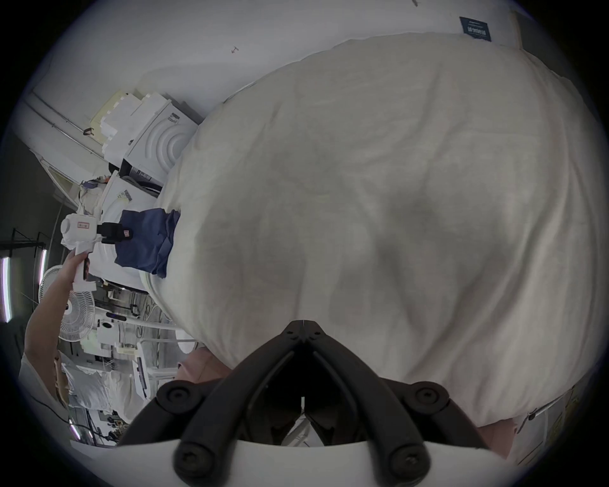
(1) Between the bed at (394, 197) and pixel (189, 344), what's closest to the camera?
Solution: The bed at (394, 197).
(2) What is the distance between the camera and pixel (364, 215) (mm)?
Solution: 167 mm.
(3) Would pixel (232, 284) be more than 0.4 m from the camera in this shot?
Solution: No.
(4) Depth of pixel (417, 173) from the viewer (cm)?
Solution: 15.1 cm.
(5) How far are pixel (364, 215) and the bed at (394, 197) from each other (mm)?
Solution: 35 mm.
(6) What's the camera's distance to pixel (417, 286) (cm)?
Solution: 12.4 cm.
